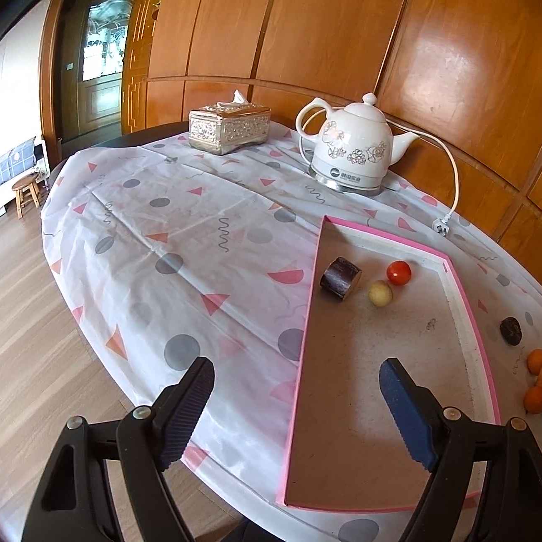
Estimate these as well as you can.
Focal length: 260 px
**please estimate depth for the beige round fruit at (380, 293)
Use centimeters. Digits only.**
23.8

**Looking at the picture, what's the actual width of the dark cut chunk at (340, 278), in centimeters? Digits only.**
3.0

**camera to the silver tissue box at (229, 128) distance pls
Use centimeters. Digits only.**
43.9

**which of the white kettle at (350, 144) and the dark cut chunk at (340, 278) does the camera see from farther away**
white kettle

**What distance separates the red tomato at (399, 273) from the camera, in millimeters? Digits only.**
268

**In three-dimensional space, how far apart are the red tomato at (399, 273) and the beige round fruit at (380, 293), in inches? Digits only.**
2.0

